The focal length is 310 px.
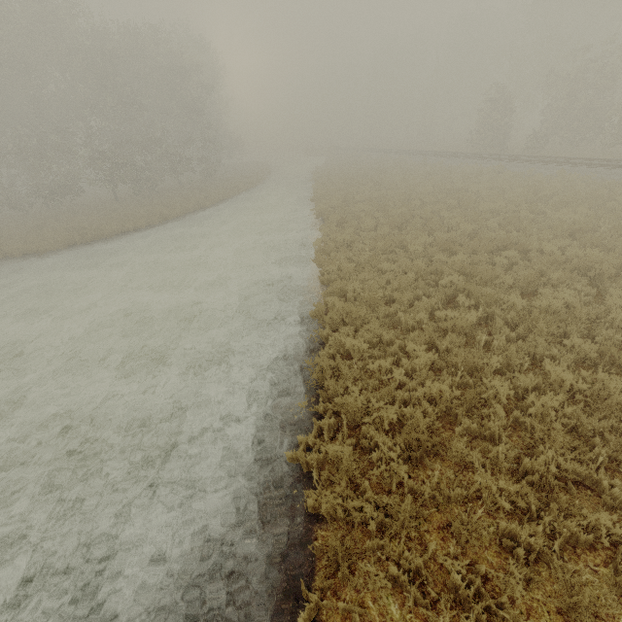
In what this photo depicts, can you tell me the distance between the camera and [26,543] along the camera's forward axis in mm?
4918

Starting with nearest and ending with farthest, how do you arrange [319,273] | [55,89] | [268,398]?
[268,398], [319,273], [55,89]

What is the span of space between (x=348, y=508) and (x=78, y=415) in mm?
6739

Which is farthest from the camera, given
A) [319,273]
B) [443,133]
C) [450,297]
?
[443,133]

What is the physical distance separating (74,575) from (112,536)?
0.56m

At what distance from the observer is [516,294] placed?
8.42 m

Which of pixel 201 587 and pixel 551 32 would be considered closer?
pixel 201 587

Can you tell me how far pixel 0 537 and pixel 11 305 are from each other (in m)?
12.0

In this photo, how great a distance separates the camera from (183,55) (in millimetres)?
30641

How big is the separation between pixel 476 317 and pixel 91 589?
28.4 ft

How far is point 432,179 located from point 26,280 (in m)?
25.3

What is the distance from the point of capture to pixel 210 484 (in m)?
5.26

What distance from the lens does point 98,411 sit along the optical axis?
288 inches

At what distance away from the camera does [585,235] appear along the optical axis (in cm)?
1082

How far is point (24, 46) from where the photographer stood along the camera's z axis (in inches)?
941

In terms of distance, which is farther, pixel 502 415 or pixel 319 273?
pixel 319 273

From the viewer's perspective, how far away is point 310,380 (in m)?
6.92

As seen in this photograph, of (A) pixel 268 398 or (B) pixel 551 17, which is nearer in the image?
(A) pixel 268 398

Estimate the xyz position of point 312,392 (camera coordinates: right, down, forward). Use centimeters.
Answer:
(3, 172, 661)

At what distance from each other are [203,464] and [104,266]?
14.7 metres
